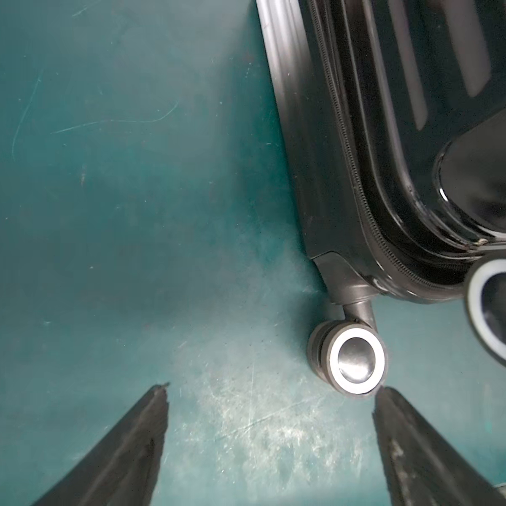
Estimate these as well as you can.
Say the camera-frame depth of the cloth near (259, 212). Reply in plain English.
I don't see the cloth anywhere in the frame.
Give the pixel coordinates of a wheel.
(353, 360)
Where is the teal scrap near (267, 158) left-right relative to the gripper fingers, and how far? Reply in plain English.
I'd need a view that shows the teal scrap, and this one doesn't.
